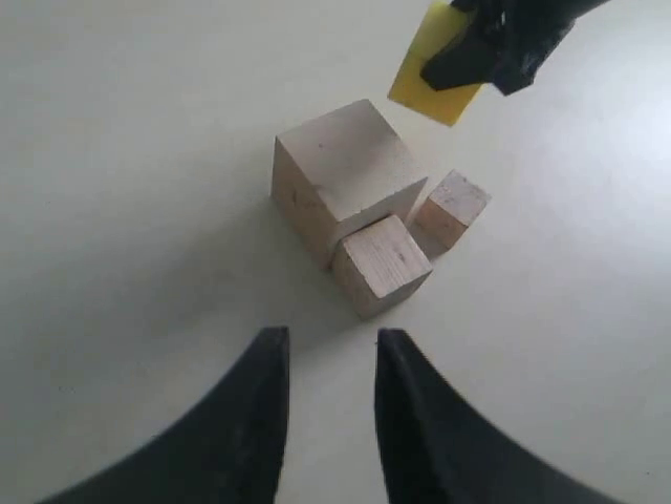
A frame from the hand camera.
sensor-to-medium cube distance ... 14 inches.
